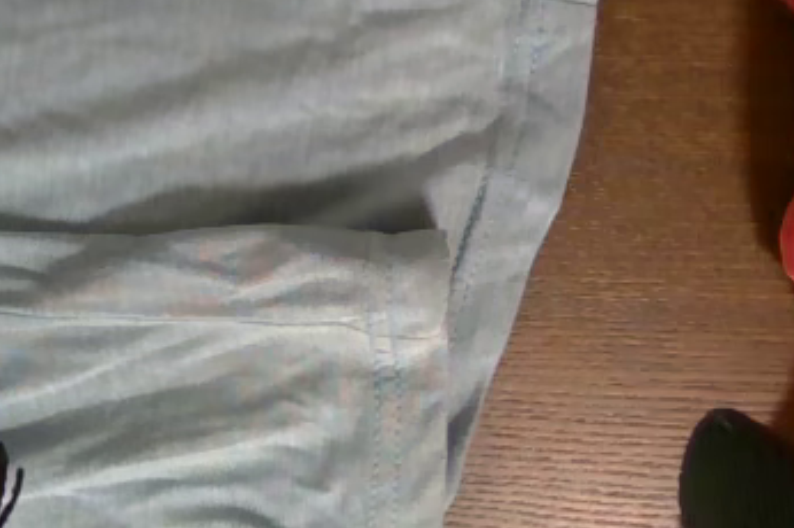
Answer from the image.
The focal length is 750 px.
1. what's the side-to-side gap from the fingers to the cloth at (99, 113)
It's 6.7cm to the left.
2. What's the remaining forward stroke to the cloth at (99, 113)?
12.2cm ahead.
